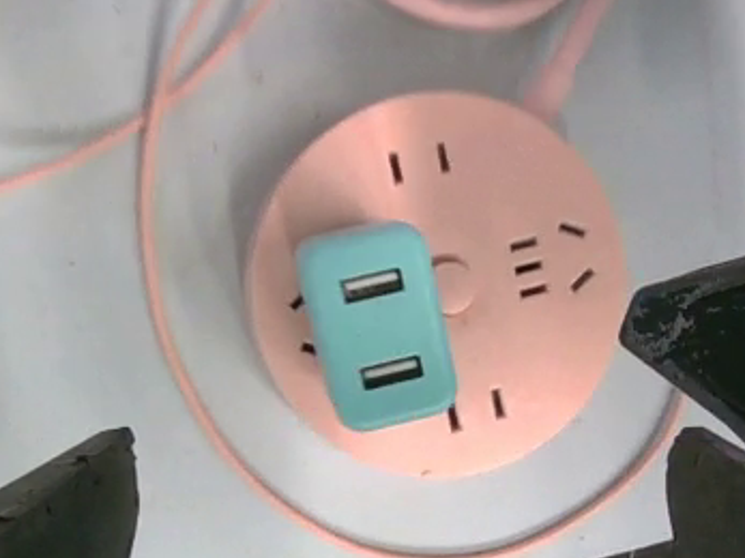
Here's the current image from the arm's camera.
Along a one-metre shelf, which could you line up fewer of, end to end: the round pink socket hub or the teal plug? The round pink socket hub
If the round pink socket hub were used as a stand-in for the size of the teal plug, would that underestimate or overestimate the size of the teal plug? Overestimate
